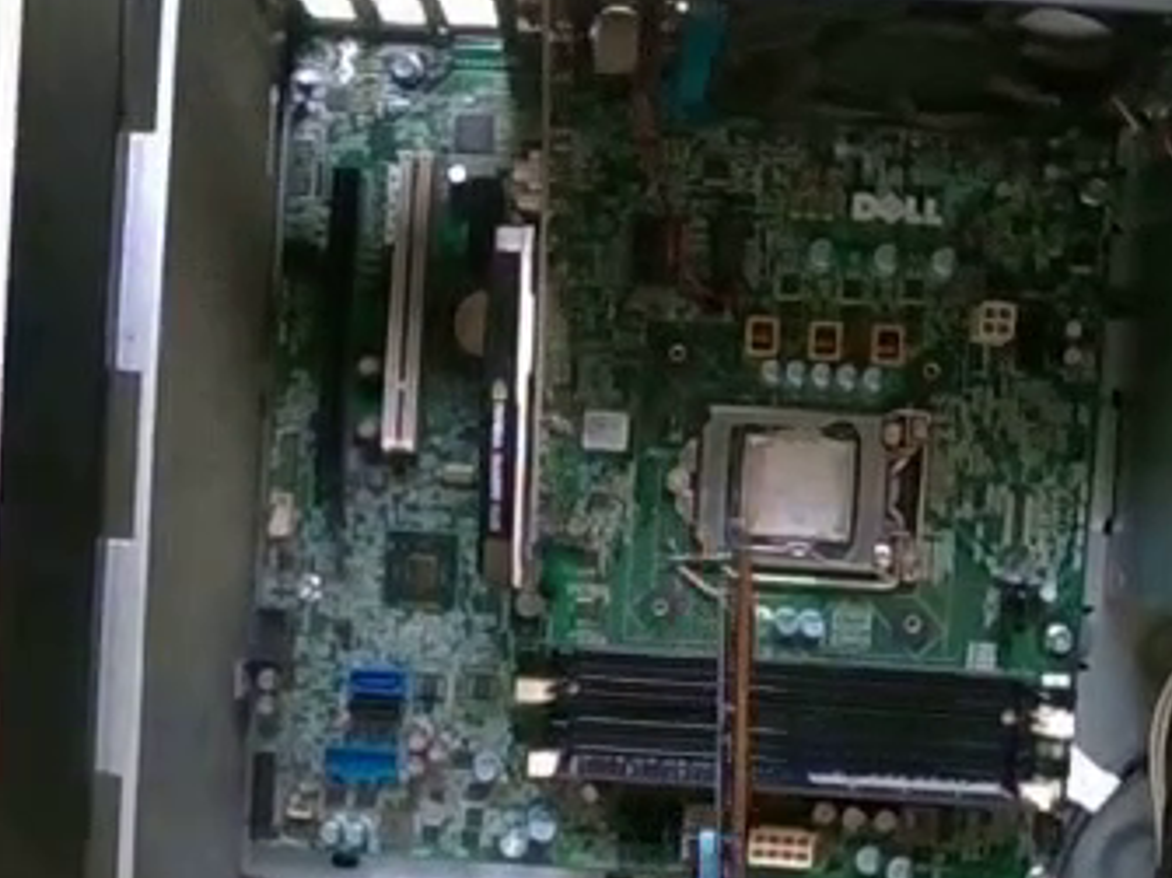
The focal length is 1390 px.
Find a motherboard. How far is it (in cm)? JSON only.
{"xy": [802, 351], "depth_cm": 40.6}
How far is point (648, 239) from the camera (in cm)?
40.6
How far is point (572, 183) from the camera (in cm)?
40.6
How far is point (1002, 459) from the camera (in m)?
0.407
